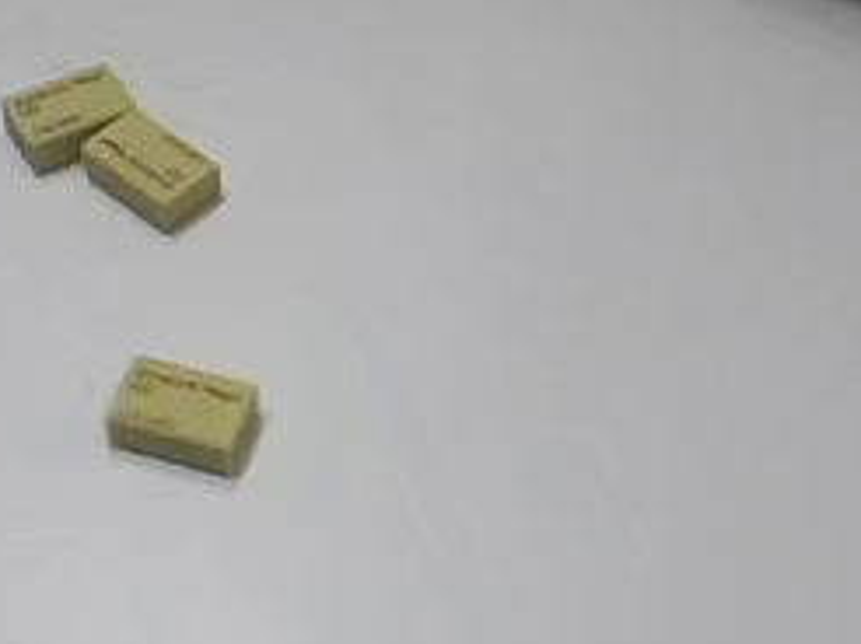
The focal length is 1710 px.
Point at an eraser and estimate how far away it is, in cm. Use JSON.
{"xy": [176, 414], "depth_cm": 38.5}
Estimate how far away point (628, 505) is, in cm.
38.4
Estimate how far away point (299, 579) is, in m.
0.372
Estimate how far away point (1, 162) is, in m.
0.443
